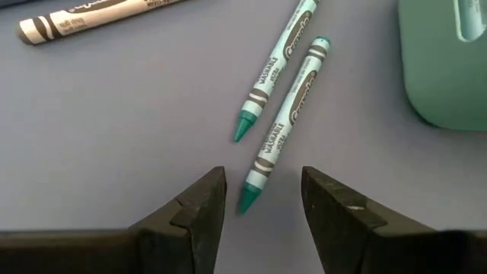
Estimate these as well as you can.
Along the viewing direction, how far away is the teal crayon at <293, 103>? 11.1 centimetres from the camera.
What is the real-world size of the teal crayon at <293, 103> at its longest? 9.0 centimetres or so.
